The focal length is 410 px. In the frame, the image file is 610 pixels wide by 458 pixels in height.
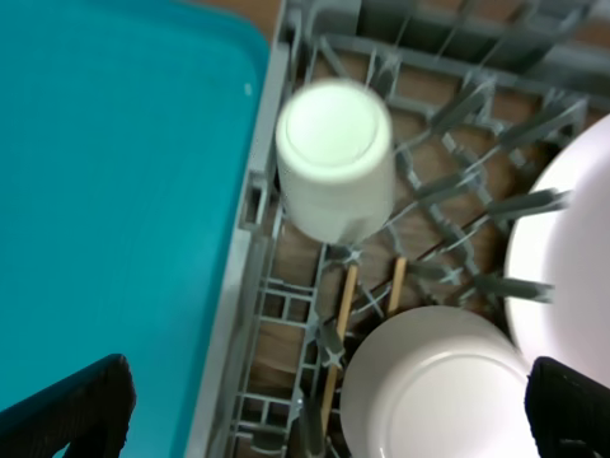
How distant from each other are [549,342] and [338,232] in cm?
14.7

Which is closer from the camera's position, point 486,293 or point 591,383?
point 591,383

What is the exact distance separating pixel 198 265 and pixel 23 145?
15.2 centimetres

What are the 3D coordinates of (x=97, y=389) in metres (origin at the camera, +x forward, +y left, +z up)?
(0.084, 0.041, -0.032)

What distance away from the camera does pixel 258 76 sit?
11.88 inches

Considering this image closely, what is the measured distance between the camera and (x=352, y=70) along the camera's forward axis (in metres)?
0.297

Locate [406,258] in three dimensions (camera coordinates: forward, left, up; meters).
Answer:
(0.275, -0.068, -0.020)

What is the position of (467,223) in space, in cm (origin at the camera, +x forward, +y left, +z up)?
(29.1, -11.7, 0.4)

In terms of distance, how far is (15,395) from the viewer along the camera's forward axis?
0.960 feet

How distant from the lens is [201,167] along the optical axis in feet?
0.988

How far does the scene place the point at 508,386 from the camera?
20.1 cm

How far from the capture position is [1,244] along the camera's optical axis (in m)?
0.299

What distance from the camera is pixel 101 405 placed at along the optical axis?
85 millimetres

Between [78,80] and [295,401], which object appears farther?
[78,80]

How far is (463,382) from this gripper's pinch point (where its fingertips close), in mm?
136

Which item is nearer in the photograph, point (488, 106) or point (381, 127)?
point (381, 127)

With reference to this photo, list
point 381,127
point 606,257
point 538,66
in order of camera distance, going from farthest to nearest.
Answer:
1. point 538,66
2. point 606,257
3. point 381,127

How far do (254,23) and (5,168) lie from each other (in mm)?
206

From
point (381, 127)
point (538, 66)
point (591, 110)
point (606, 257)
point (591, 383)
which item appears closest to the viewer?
point (591, 383)

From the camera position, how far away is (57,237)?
299 millimetres

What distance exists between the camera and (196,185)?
300 mm

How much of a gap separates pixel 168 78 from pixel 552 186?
272 millimetres

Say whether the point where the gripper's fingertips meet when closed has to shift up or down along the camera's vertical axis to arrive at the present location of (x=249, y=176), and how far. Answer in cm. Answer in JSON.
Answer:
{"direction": "up", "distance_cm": 6.0}

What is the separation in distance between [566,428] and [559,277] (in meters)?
0.202

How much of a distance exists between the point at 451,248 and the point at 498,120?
101 millimetres

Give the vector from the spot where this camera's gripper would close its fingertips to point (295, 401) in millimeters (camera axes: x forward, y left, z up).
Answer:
(181, 11, -80)

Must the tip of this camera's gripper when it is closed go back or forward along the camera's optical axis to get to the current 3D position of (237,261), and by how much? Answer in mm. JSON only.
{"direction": "forward", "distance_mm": 105}
